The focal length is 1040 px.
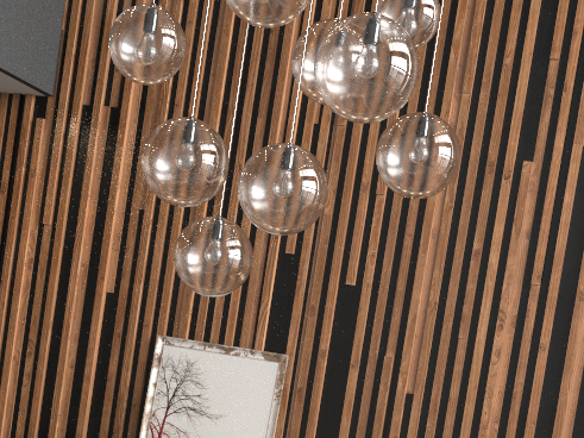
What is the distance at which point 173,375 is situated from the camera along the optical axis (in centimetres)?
535

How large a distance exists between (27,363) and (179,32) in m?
3.49

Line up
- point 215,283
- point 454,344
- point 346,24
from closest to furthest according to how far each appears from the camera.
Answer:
point 346,24 → point 215,283 → point 454,344

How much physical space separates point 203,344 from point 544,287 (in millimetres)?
1717

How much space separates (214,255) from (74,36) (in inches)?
124

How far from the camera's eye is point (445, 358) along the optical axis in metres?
5.00

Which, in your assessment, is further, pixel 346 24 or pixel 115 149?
pixel 115 149

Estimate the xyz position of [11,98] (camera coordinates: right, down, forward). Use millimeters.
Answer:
(-1551, -651, 5955)

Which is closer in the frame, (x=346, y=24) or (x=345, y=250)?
(x=346, y=24)

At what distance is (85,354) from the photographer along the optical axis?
5.59 meters

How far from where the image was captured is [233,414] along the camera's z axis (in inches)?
205

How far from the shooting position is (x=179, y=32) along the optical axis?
8.59ft

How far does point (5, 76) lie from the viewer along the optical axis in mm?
5565

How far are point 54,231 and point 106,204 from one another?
343 mm

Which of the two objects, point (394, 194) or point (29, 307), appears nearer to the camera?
point (394, 194)

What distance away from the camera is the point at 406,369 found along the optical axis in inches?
198

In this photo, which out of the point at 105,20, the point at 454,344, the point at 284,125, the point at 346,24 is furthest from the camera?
the point at 105,20

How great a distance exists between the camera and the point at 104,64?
18.9 feet

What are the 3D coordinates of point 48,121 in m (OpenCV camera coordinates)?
(-1.33, -0.51, 5.85)

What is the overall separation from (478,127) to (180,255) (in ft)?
7.99

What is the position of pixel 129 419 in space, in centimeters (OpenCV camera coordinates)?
(-87, 106, 545)

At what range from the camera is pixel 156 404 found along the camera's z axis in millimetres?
5343

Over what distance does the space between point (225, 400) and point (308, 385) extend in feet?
1.43
